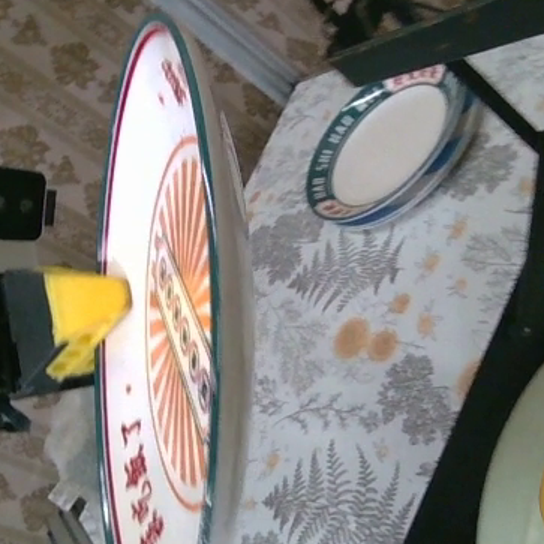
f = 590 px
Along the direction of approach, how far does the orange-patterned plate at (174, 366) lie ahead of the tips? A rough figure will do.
4in
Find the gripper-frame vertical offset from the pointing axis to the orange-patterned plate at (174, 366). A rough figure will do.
2in down
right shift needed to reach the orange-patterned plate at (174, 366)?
nope
